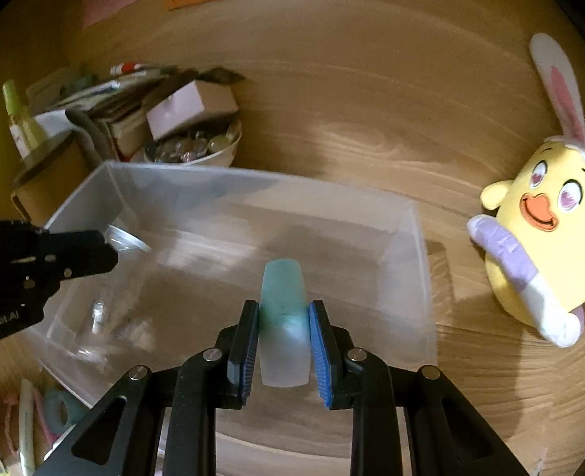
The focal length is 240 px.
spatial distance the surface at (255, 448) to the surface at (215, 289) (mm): 120
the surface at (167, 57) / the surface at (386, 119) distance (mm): 267
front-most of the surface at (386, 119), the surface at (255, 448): surface at (255, 448)
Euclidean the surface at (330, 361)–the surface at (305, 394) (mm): 81
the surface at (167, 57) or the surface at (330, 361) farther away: surface at (167, 57)
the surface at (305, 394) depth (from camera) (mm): 131
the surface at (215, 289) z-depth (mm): 180
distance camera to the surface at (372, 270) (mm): 194
